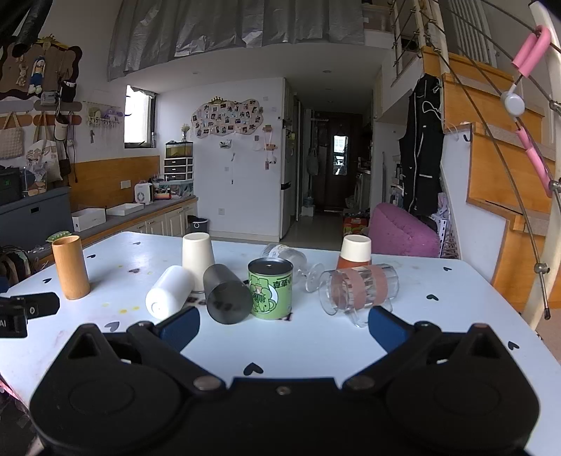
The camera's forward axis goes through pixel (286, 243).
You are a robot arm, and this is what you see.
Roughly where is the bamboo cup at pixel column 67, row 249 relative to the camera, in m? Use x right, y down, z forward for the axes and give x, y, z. (-0.420, 0.011, 0.367)
